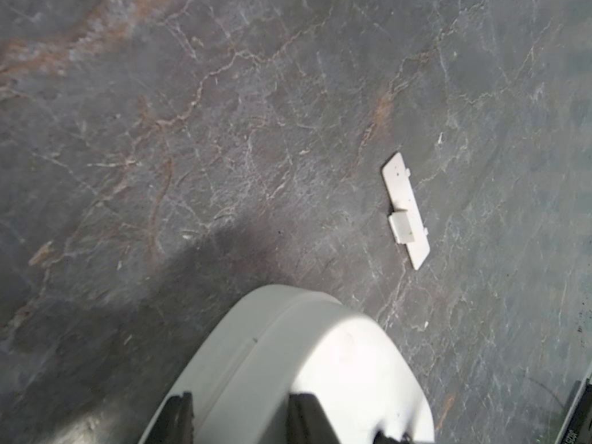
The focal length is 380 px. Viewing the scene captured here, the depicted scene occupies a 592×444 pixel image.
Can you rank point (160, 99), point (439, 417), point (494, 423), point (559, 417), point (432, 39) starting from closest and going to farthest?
1. point (160, 99)
2. point (432, 39)
3. point (439, 417)
4. point (494, 423)
5. point (559, 417)

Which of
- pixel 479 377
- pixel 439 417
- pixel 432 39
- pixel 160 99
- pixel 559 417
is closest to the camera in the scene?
pixel 160 99

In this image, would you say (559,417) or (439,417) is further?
(559,417)

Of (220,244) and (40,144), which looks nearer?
(40,144)

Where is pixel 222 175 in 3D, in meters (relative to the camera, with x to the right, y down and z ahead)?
(-0.025, -0.015, 0.124)

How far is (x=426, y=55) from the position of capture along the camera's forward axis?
0.208 meters

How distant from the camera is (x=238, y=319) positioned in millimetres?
123

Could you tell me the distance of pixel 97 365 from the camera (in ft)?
0.325

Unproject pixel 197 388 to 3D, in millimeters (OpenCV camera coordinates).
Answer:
(-28, 43, 106)

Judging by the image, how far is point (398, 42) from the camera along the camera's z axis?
190 mm

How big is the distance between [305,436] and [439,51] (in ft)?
0.656

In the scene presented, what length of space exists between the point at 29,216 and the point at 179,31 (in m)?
0.065

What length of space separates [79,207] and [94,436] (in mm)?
59

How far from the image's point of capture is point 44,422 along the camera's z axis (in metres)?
0.091

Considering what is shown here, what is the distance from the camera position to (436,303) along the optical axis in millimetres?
231

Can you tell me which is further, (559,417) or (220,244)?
(559,417)

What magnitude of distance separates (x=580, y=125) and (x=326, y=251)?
0.367m

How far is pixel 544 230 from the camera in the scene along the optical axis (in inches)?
13.84

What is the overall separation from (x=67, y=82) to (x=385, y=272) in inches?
6.10

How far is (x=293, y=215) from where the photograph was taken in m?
0.148

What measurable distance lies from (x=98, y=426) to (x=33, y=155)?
0.070m

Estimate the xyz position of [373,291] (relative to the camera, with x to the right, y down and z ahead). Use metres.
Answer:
(0.034, 0.030, 0.187)

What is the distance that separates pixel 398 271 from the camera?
201mm
